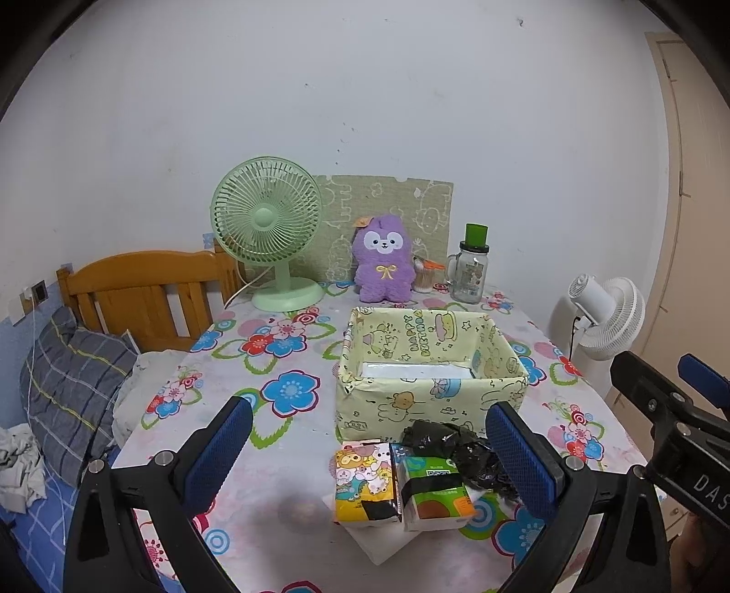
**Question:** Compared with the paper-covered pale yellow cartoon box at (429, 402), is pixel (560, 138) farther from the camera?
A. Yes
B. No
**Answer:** A

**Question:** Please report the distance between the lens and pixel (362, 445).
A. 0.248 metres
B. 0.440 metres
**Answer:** A

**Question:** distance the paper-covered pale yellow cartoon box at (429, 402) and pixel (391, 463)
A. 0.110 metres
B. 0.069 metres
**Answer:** B

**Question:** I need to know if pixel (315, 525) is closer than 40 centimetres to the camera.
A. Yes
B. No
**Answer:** A

